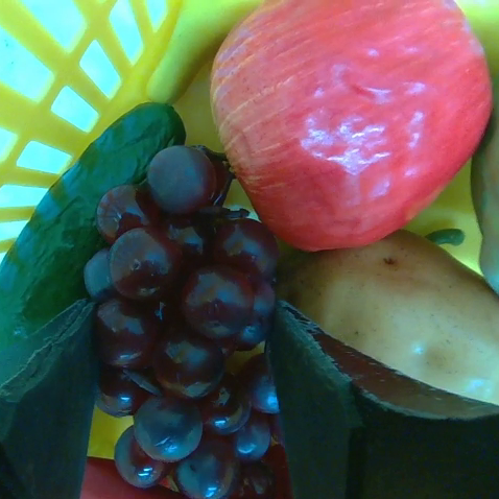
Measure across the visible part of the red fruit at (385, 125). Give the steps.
Physical size: about 6.8 cm
Edge pixels: (217, 125), (485, 125)
Size in pixels = 485 - 217 = 268 px
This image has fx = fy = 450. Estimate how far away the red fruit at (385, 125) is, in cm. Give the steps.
Depth = focal length * physical size / size in pixels = 450 * 6.8 / 268 = 11.4 cm
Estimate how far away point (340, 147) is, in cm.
10.9
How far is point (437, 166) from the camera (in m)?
0.11
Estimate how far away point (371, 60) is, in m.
0.10
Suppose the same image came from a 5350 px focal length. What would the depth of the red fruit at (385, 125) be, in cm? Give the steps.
Depth = focal length * physical size / size in pixels = 5350 * 6.8 / 268 = 135.7 cm
